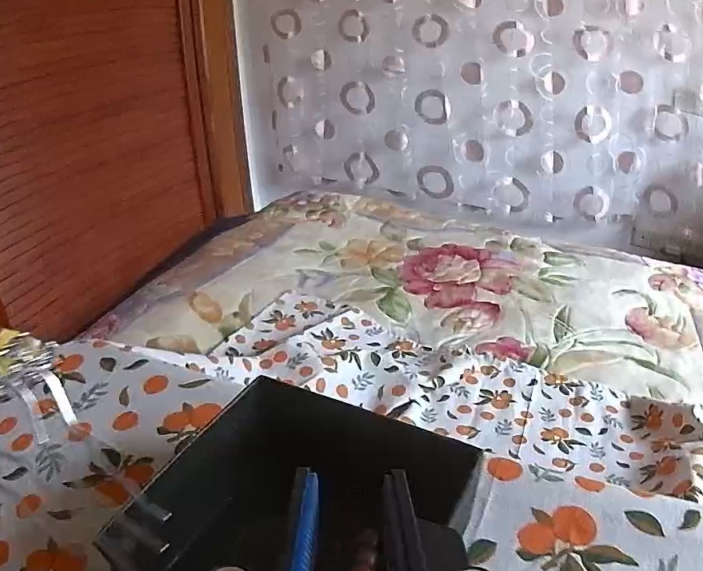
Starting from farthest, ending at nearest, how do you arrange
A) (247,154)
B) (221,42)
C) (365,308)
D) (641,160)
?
1. (247,154)
2. (221,42)
3. (641,160)
4. (365,308)

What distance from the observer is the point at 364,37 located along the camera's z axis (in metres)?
1.881

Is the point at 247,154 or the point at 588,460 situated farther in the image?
the point at 247,154

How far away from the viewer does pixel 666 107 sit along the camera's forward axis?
1.504 meters

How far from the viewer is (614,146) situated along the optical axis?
5.480 ft

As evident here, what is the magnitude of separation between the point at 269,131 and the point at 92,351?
2.005 metres

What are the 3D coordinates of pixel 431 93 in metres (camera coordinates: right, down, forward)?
(0.318, -0.790, 1.883)

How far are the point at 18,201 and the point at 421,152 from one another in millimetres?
1585

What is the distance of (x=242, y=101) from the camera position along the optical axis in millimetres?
2221

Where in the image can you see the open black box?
[321,465]

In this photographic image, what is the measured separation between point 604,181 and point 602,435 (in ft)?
4.760

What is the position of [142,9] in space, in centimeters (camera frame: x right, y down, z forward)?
(-48.6, -68.3, 97.2)

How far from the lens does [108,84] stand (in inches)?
37.00

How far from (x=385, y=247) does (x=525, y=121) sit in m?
0.998

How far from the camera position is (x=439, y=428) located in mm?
651

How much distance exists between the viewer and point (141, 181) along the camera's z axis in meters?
1.093

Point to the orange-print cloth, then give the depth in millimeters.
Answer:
(633, 545), 201 millimeters

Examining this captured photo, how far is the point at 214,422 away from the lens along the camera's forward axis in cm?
23.0

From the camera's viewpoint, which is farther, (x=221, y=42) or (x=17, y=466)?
(x=221, y=42)
